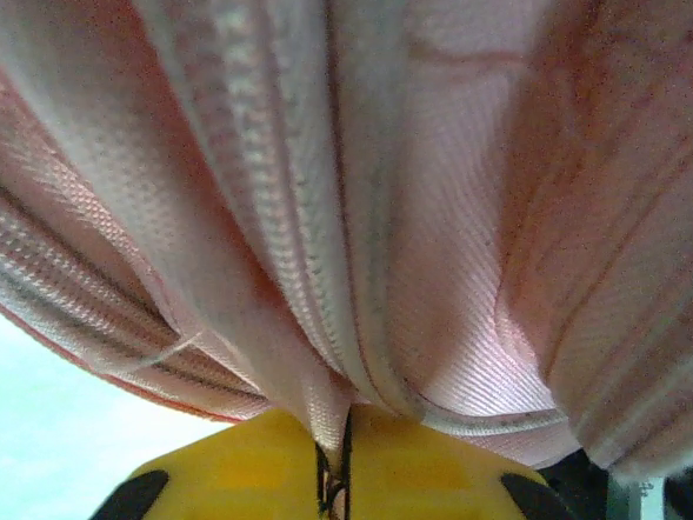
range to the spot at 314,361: 7.4 cm.
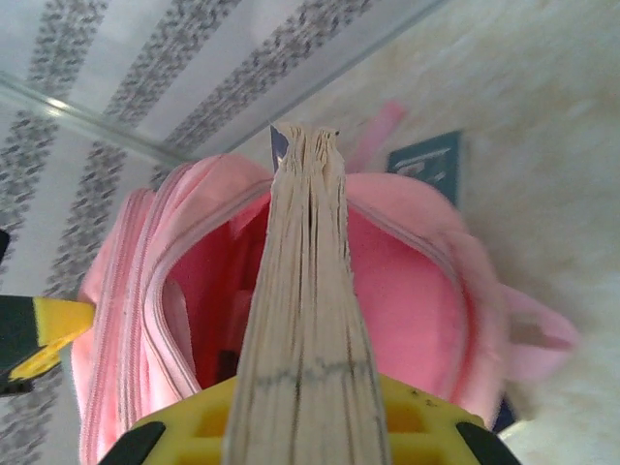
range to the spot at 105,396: 24.3 cm.
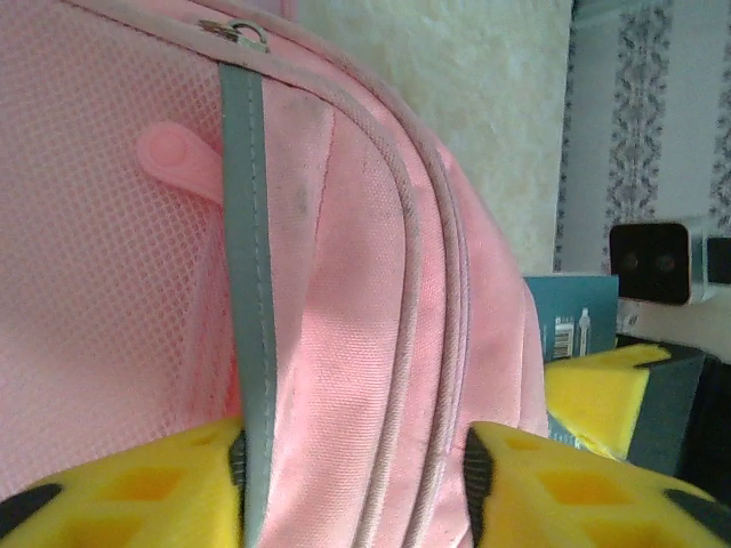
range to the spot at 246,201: 9.6 cm.
